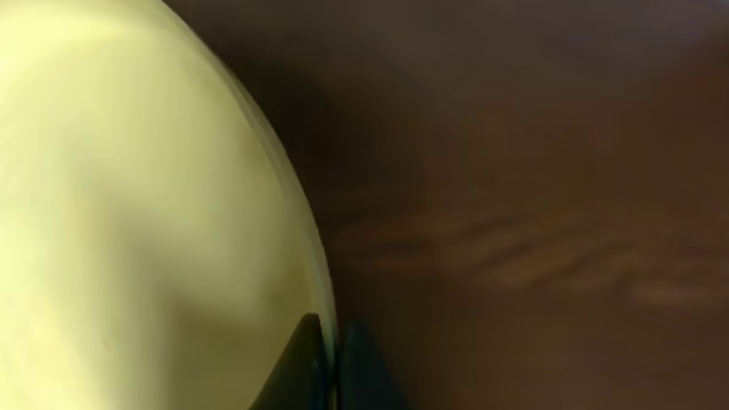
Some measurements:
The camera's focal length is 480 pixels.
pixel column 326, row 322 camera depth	10.1 cm
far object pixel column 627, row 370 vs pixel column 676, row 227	pixel column 676, row 227
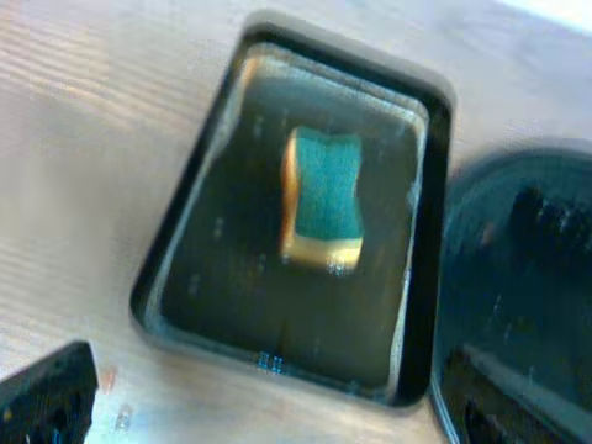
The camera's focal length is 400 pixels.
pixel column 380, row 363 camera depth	27.8 cm
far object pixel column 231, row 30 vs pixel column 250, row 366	pixel column 231, row 30
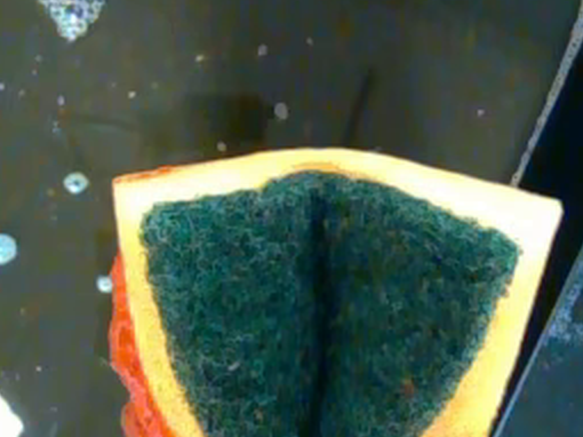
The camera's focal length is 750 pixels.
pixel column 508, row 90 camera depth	19.0 cm
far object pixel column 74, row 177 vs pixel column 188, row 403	pixel column 74, row 177
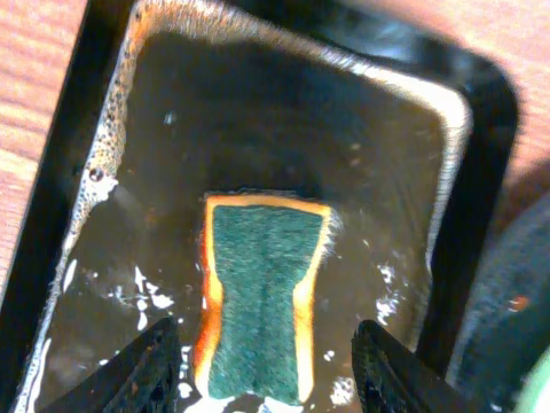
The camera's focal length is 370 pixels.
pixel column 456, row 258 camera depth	18.3 cm
